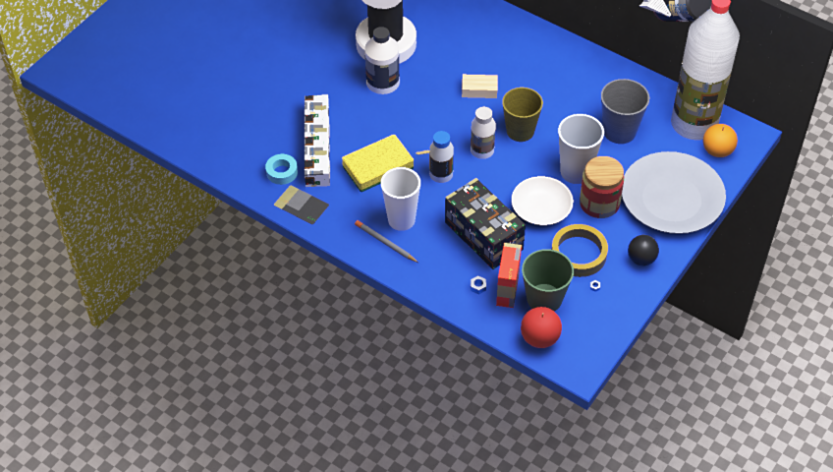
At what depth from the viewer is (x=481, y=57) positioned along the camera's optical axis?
9.305ft

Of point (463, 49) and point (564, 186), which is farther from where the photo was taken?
point (463, 49)

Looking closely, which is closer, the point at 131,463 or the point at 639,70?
the point at 639,70

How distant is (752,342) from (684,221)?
3.230 ft

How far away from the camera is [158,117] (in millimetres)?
2749

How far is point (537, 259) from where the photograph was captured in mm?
2463

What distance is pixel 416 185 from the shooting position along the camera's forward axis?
8.331ft

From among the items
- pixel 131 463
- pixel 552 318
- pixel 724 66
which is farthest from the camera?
pixel 131 463

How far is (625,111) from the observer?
2.719m

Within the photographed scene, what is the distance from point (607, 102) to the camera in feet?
8.828

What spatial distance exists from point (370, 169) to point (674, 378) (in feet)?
3.716

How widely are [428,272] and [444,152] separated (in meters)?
0.221

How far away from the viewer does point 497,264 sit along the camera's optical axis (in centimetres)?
252.7

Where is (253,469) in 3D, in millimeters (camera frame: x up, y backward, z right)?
(-524, -3278, -365)

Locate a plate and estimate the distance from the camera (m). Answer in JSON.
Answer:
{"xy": [673, 192], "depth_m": 2.628}

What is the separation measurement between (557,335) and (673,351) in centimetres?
112.5

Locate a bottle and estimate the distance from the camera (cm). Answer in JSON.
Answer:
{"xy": [441, 157], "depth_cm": 259.3}

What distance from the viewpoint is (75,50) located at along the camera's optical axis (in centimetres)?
285.4

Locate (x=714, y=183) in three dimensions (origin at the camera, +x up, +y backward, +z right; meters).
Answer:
(0.094, -2.621, 0.535)
